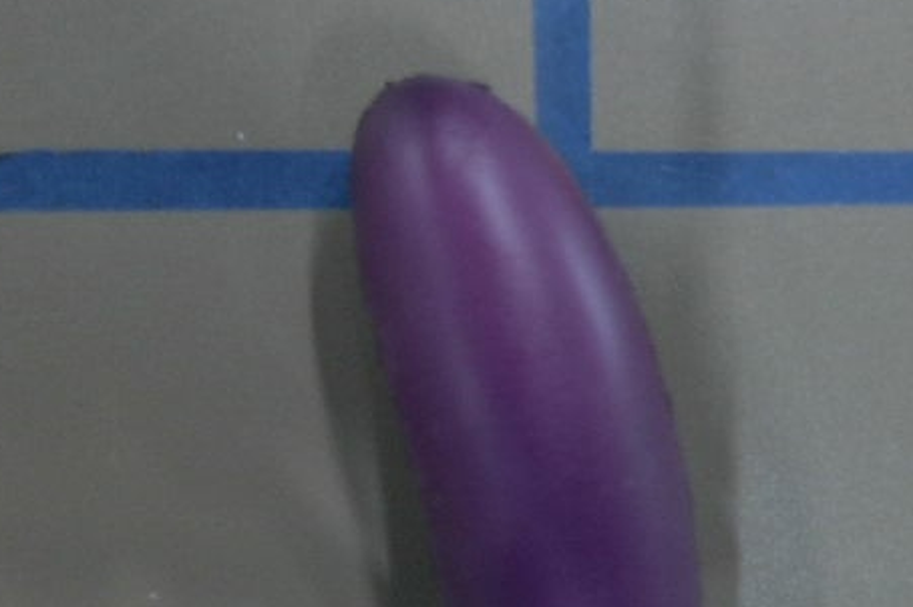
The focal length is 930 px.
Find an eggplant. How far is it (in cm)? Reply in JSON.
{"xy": [511, 334], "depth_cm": 13.1}
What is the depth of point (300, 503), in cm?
16.1
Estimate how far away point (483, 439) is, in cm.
13.2
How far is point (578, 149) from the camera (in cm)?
16.3
